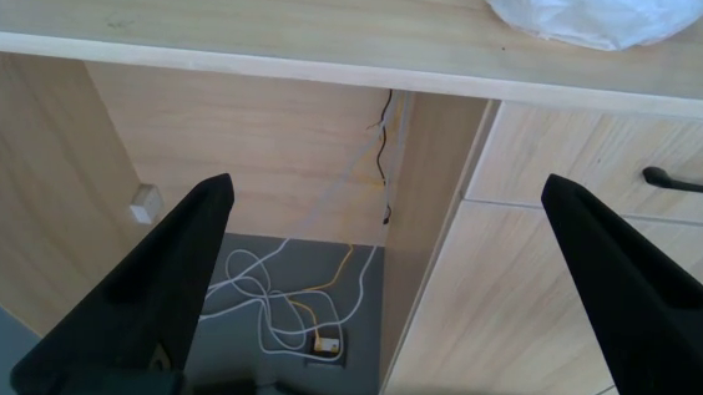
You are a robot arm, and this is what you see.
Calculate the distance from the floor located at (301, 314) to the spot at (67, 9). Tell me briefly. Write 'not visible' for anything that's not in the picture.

I'd say 97.3 centimeters.

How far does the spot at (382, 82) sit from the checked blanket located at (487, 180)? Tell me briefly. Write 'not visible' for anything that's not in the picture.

not visible

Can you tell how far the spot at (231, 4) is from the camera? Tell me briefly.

I'd estimate 40.4 centimeters.

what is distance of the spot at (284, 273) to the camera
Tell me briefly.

Looks like 128.3 centimeters.

